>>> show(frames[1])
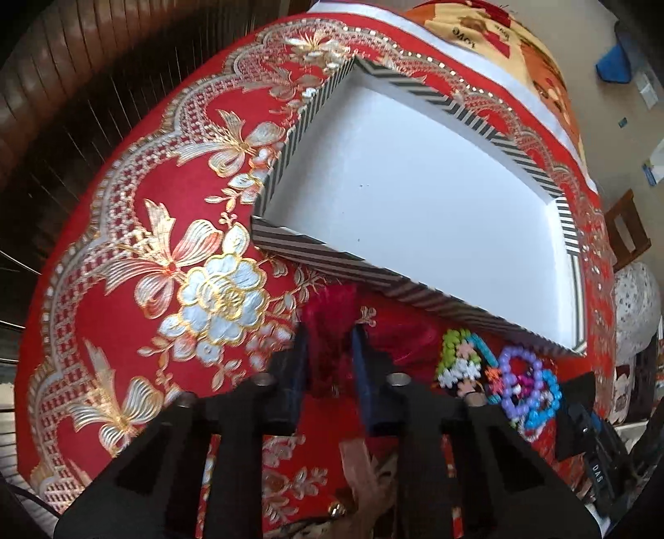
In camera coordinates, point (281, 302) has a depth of 14.3 centimeters.
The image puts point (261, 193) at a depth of 11.7 centimeters.
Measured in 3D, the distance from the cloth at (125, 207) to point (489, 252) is 29.1 centimeters.
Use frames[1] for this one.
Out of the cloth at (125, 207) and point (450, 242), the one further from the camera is point (450, 242).
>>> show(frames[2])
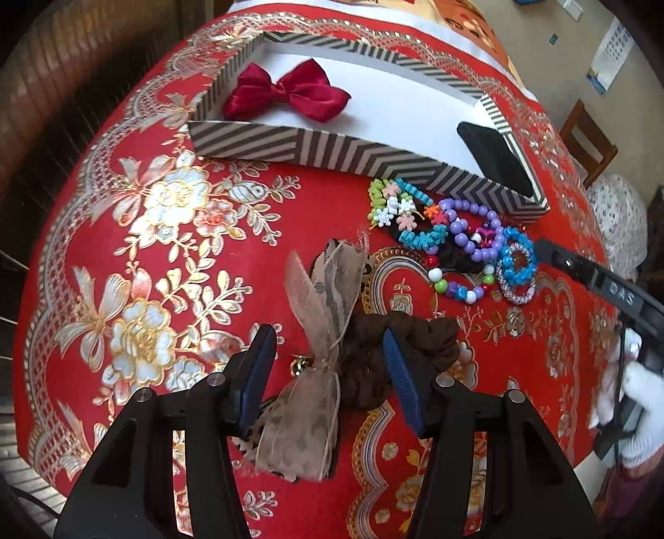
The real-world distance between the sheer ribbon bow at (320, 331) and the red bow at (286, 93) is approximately 19.7 centimeters.
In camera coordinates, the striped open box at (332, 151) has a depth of 16.0 centimeters.
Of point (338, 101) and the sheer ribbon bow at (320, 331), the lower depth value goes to the sheer ribbon bow at (320, 331).
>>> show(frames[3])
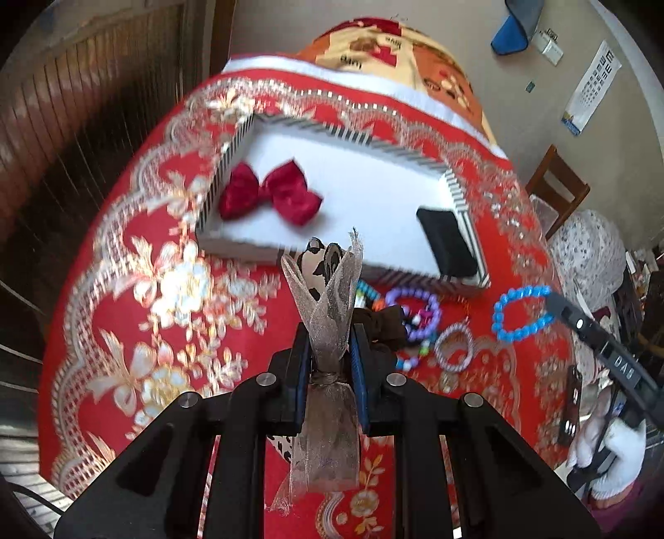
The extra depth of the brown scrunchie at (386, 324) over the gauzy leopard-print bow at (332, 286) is 3.8 centimeters.
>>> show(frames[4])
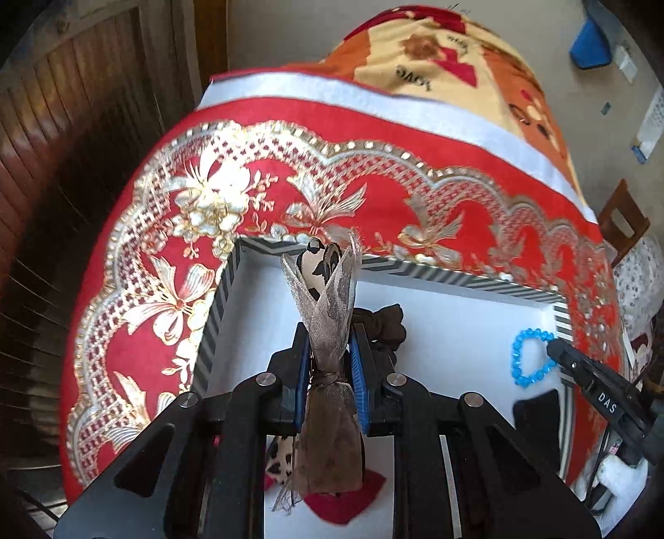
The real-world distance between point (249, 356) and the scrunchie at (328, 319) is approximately 9.1 centimeters.
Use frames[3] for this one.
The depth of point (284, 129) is 33.3 centimeters.
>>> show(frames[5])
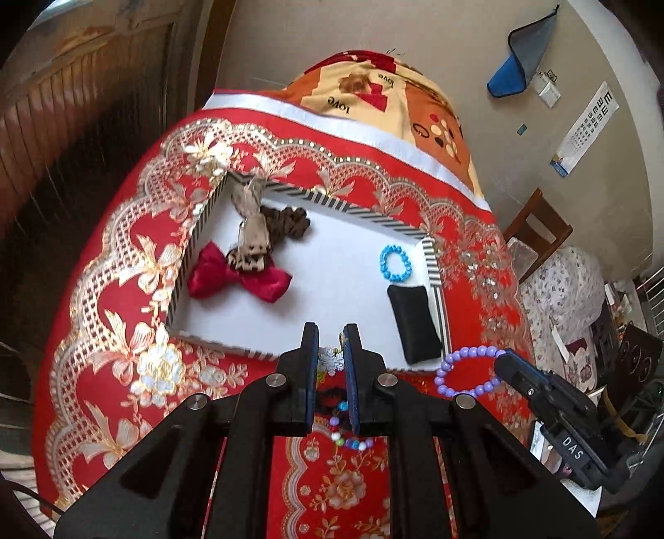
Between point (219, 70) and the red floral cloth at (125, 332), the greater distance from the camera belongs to point (219, 70).
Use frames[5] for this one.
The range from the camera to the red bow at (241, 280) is 25.7 centimeters.
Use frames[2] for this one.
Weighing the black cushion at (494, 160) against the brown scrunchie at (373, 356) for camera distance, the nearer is the brown scrunchie.
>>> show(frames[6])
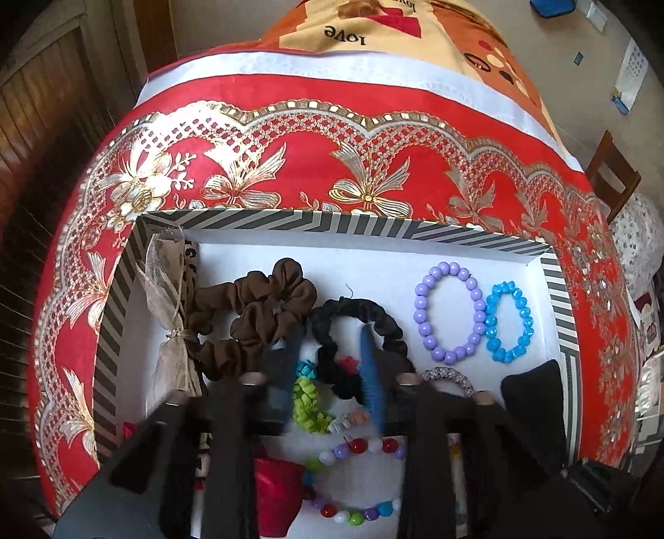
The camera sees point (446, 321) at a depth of 16.2 centimeters.
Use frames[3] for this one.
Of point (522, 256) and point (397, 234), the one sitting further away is point (522, 256).
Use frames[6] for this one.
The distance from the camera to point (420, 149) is 20.7 centimeters.
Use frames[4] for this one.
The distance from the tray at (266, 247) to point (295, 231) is 5.2 centimeters.
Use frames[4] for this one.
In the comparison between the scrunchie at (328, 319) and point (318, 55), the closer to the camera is the scrunchie at (328, 319).
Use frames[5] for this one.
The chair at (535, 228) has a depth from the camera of 90.2 centimeters.
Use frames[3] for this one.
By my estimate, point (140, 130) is 38.1 centimeters from the camera.
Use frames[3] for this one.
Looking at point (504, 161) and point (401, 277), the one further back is point (504, 161).
